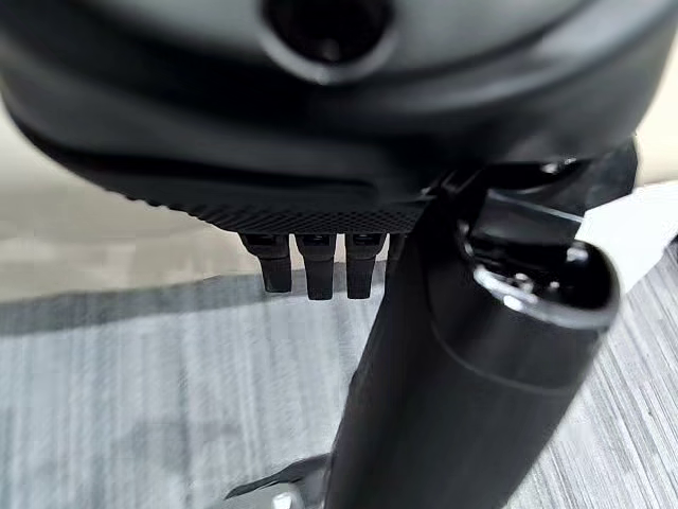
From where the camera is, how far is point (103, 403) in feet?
1.75

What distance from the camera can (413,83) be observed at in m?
0.05

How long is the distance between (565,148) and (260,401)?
2.040 ft

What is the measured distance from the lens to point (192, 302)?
2.021 feet

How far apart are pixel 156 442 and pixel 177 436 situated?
0.106 ft

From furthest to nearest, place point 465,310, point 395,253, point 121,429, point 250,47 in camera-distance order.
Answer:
1. point 121,429
2. point 395,253
3. point 465,310
4. point 250,47

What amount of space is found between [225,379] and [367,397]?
0.57m

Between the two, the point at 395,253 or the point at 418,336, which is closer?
the point at 418,336

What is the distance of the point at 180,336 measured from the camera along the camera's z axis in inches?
23.35

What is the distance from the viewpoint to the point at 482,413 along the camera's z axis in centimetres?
6.8

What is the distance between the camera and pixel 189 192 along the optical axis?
2.49 inches

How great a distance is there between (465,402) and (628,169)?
5.8 cm

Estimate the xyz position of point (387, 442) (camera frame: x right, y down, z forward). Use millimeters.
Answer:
(8, 45, 82)

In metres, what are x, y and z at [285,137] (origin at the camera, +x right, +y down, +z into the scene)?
(-0.011, -0.021, 0.053)

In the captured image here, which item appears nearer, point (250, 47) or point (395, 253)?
point (250, 47)

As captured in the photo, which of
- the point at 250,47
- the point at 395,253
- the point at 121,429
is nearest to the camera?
the point at 250,47

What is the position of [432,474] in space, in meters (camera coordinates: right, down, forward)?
(0.019, 0.051, 0.078)

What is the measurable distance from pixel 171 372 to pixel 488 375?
639mm

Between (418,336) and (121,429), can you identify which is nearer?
(418,336)

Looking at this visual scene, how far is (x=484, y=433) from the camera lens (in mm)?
70

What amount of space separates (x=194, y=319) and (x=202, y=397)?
0.460 ft

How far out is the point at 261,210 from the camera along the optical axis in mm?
72

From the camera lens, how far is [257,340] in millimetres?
616
